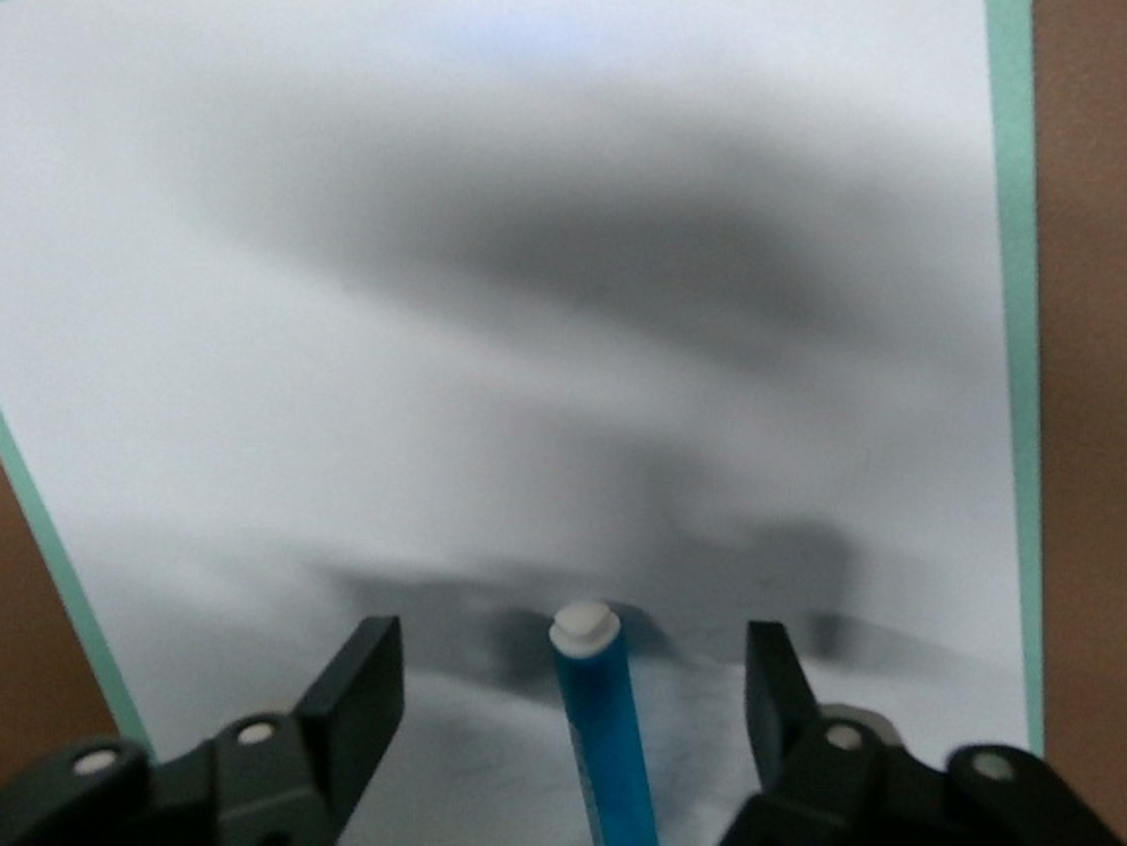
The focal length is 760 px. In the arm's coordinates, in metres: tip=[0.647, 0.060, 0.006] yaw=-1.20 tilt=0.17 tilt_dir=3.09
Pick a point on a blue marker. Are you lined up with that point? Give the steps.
Blue marker: pixel (593, 667)
Going straight down, the gripper lands at: (580, 654)
Gap right in the image ~ 0.004 m
Gap up in the image ~ 0.001 m
Image right, in the arm's axes = (cos(yaw), sin(yaw)) = (cos(-1.20), sin(-1.20)) = (0.362, -0.932)
Image up, in the arm's axes = (-sin(yaw), cos(yaw)) = (0.932, 0.362)
Move = gap right * image right + gap up * image up = 0.004 * (0.362, -0.932) + 0.001 * (0.932, 0.362) = (0.002, -0.003) m
Goal = tip + move = (0.647, 0.060) + (0.002, -0.003) = (0.649, 0.057) m
Distance to move = sqrt(0.002**2 + (-0.003)**2) = 0.004 m
Lined up (within 0.02 m)? 0.004 < 0.02, so yes
